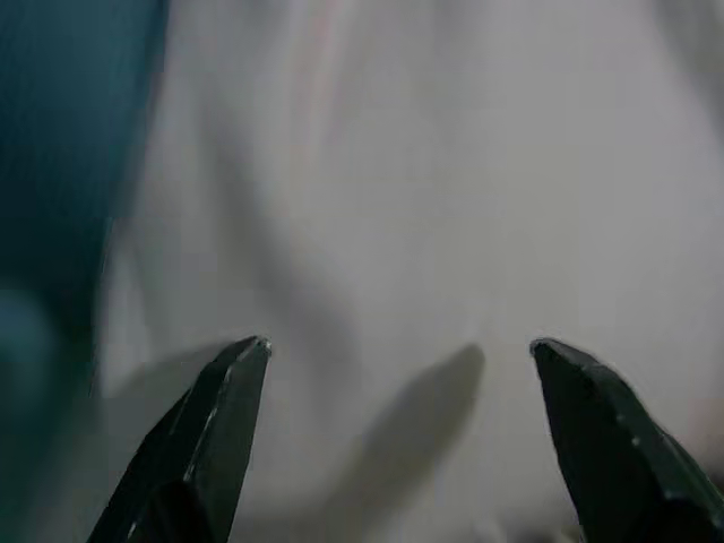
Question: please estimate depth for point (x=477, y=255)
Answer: It's roughly 5.1 in from the lens.

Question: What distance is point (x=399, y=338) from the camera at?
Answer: 4.8 in.

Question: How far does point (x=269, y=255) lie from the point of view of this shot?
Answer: 4.8 in or so.

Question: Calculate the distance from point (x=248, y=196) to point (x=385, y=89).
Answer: Around 2.0 in, point to point.

